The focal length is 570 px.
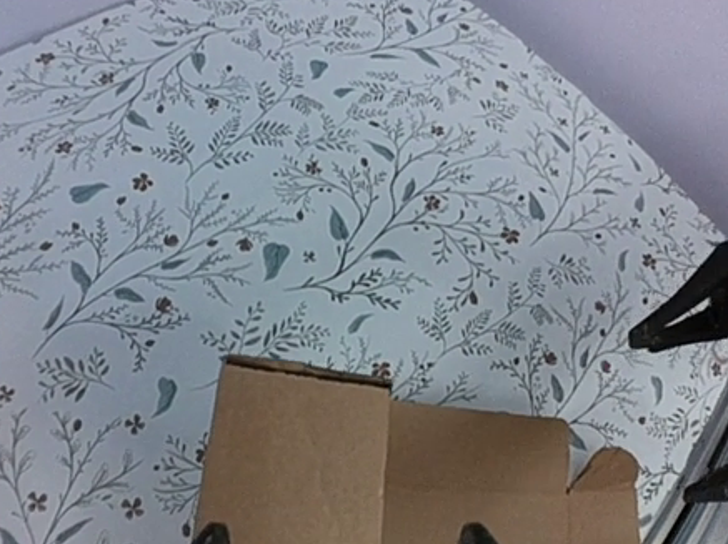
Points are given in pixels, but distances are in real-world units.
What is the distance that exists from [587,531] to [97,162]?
1.570ft

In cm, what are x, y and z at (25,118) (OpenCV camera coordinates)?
(-29.8, -13.4, 42.7)

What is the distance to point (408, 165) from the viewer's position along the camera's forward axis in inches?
19.78

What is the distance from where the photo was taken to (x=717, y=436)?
442mm

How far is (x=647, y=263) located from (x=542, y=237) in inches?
4.96

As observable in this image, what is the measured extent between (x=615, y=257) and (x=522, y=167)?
0.418 feet

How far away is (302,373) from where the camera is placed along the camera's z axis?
7.66 inches

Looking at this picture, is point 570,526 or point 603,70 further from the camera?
point 603,70

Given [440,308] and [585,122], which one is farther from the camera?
[585,122]

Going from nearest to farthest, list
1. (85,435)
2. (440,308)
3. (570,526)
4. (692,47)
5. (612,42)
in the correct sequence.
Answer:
1. (85,435)
2. (570,526)
3. (440,308)
4. (692,47)
5. (612,42)

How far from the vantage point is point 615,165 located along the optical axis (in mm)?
584

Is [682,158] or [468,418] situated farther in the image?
[682,158]

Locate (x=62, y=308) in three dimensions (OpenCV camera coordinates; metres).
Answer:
(-0.211, 0.027, 0.360)

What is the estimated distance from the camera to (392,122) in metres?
0.526

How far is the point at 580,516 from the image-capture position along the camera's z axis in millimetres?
374

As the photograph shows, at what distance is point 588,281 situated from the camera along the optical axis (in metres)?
0.490

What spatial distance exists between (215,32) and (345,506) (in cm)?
50.6

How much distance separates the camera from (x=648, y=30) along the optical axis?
585mm

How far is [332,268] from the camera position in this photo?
0.431 m

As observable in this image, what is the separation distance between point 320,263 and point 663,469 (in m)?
0.333

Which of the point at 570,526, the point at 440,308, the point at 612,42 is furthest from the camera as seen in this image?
the point at 612,42

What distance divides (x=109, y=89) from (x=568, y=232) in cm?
44.9

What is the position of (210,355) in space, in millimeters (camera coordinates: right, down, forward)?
(-104, 57, 374)
